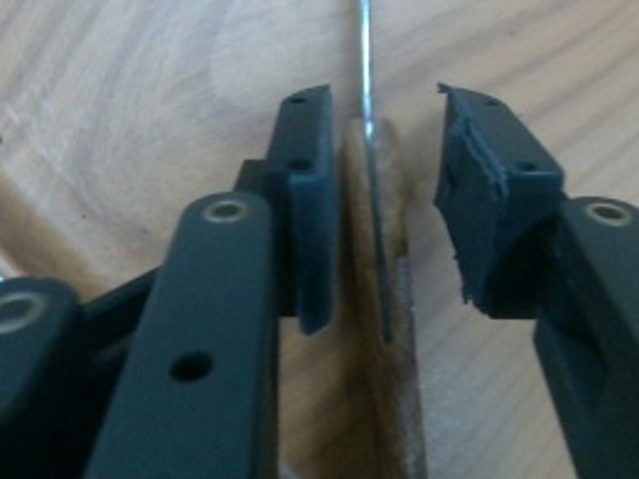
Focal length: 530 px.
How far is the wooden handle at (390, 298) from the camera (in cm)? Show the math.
Actual size ≈ 1.0 cm
Opposite edges: (358, 301), (412, 297)
Size in the image = √((412 - 358)² + (301 - 297)²) = 54 px
Depth = focal length · actual size / size in the image = 530 · 1.0 / 54 = 9.8 cm
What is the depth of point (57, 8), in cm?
9.8
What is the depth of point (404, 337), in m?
0.096
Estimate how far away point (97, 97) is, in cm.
10.0
